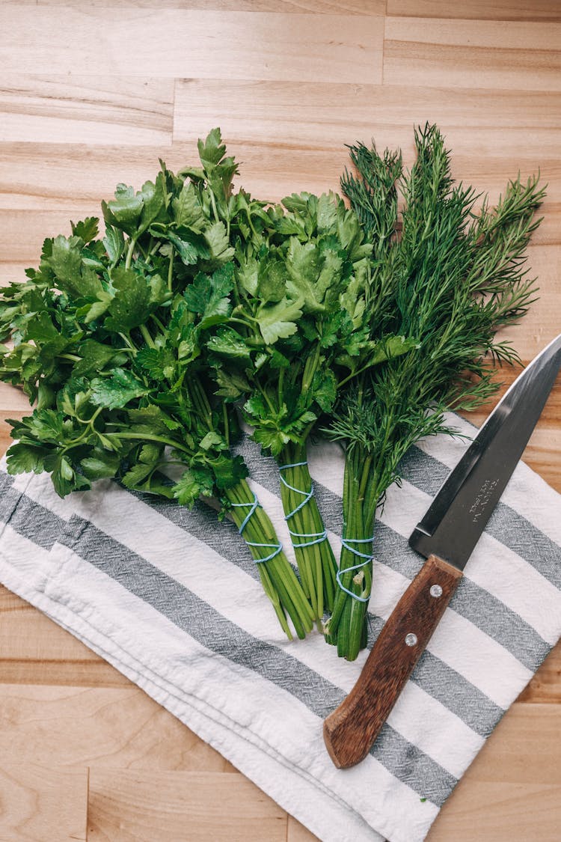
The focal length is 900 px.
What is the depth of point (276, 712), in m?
0.481
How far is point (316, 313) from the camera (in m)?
0.436
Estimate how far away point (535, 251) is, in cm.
50.1
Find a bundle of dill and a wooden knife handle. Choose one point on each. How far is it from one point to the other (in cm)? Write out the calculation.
Bundle of dill: at (430, 309), depth ≈ 45.8 cm
Wooden knife handle: at (390, 664), depth ≈ 46.9 cm
Gap in the image plane ≈ 18.3 cm
Depth gap = 46.9 − 45.8 = 1.1 cm
Distance = √(gap in the image plane² + depth gap²) = √(18.3² + 1.1²) = 18.3 cm
